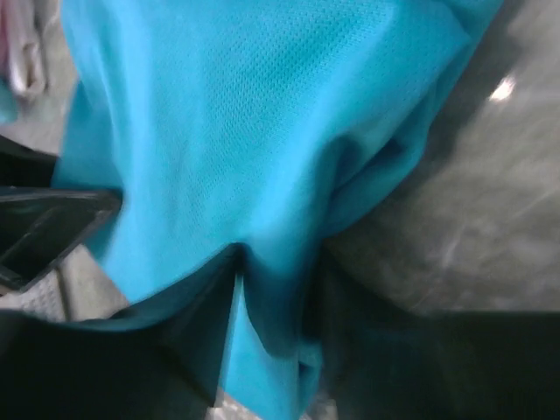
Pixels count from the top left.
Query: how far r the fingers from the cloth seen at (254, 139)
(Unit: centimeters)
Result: 5.1
